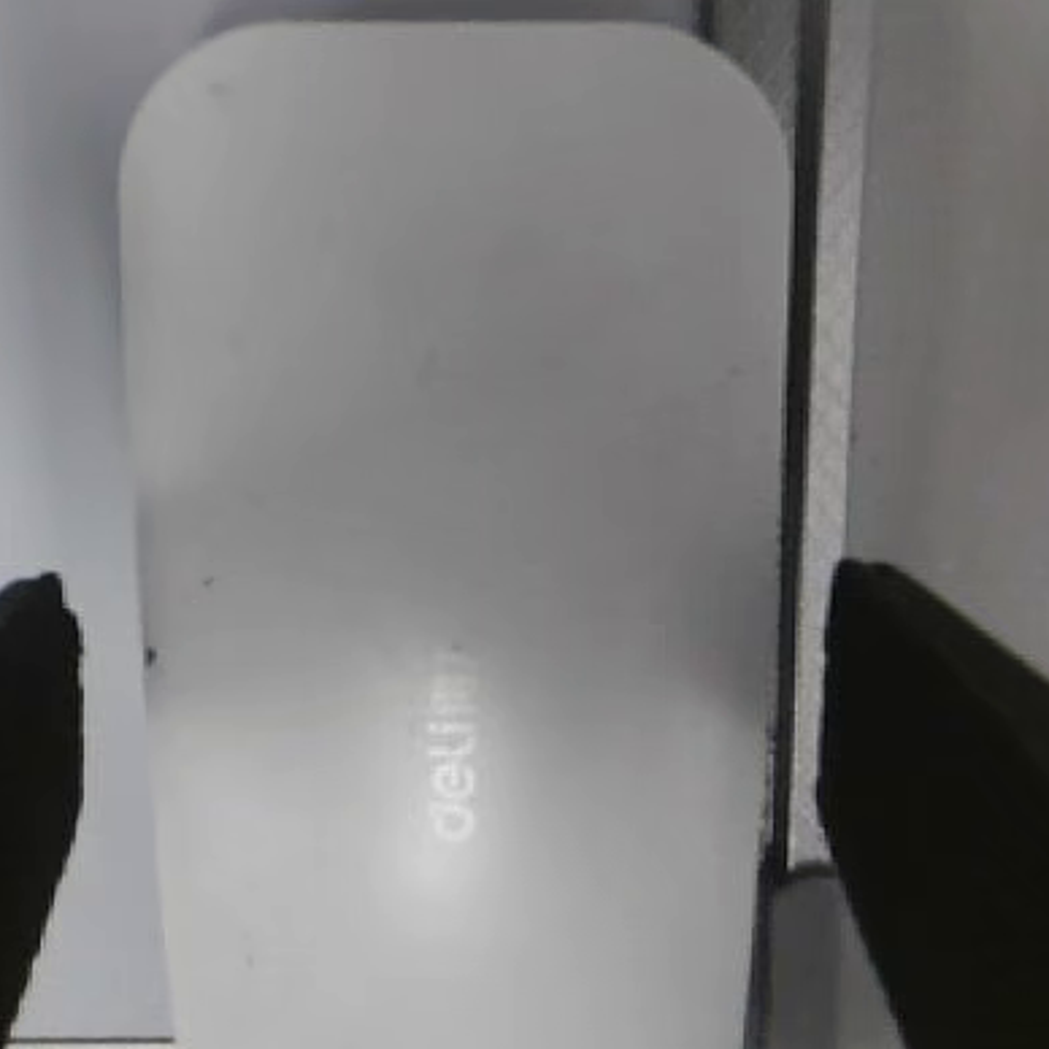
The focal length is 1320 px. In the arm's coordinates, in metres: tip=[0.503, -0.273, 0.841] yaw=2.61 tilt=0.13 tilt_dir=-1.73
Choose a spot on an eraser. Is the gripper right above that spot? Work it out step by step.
Eraser: at (455, 509)
Going straight down, the gripper lands at: (448, 593)
Error right in the image: about 0.001 m
Error up in the image: about 0.009 m
Image right, in the arm's axes = (cos(yaw), sin(yaw)) = (cos(2.61), sin(2.61)) = (-0.862, 0.507)
Image up, in the arm's axes = (-sin(yaw), cos(yaw)) = (-0.507, -0.862)
Move = error right * image right + error up * image up = 0.001 * (-0.862, 0.507) + 0.009 * (-0.507, -0.862) = (-0.005, -0.007) m
New position = tip + move = (0.503, -0.273) + (-0.005, -0.007) = (0.498, -0.280) m
Length of the move = sqrt((-0.005)^2 + (-0.007)^2) = 0.009 m
Lined up (within 0.02 m)? 0.009 < 0.02, so yes
